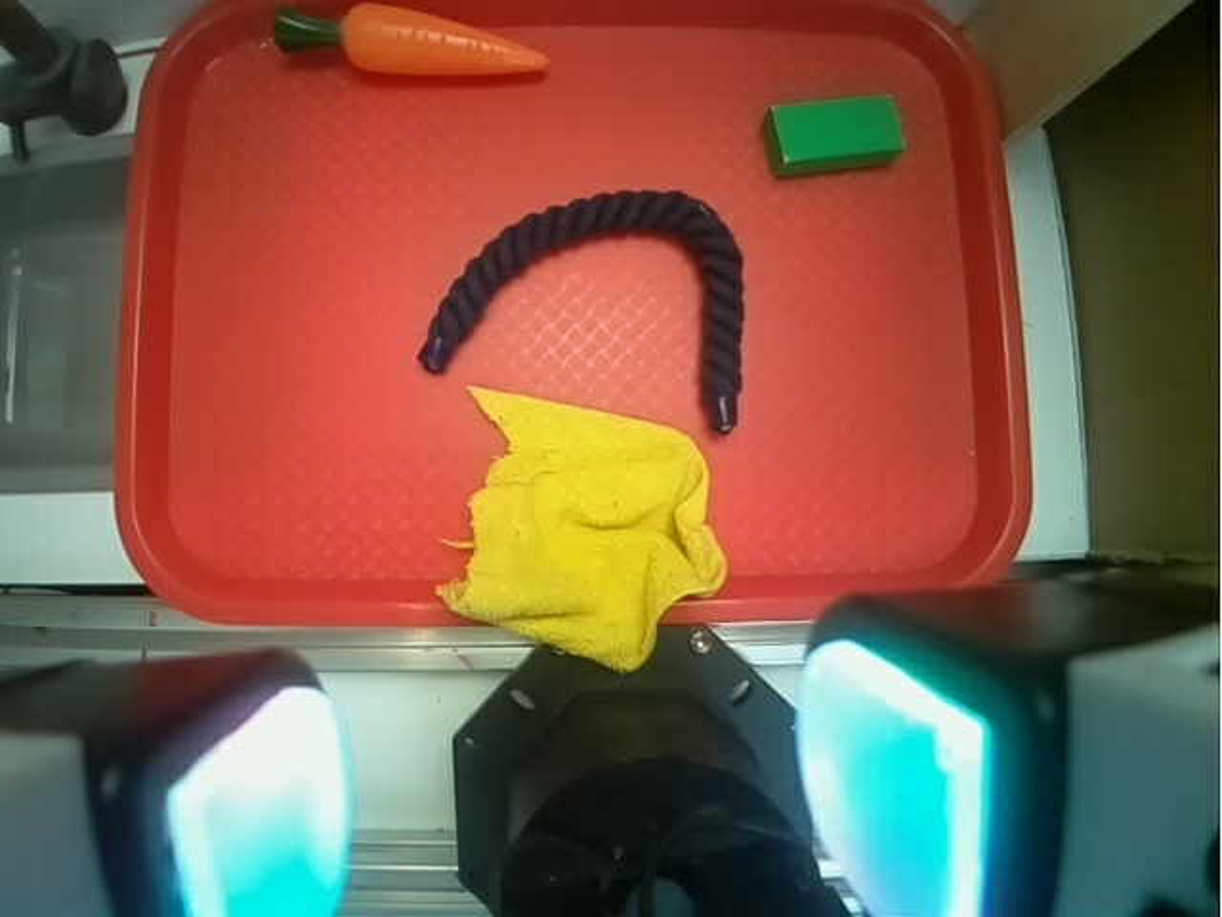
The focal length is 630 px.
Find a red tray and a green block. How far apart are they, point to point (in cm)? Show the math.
Red tray: at (153, 383), depth ≈ 28.6 cm
Green block: at (835, 136), depth ≈ 28.9 cm
Gap across the image ≈ 34.2 cm
Depth gap = 28.9 - 28.6 = 0.3 cm
Straight-line distance = √(gap across the image² + depth gap²) = √(34.2² + 0.3²) = 34.2 cm
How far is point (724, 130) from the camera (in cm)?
30.0
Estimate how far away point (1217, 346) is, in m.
0.225
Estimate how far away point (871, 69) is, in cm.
30.3
